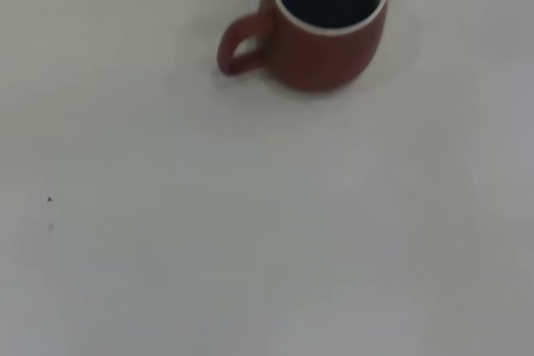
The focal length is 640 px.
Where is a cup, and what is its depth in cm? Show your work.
Pixel: (317, 44)
Opposite edges: (220, 45), (377, 45)
Apparent size = 377 - 220 = 157 px
True size ≈ 11.4 cm
Distance = focal length × true size / apparent size = 640 × 11.4 / 157 = 46.5 cm
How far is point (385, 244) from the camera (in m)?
0.489
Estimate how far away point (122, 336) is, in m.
0.482
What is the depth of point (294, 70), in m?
0.484
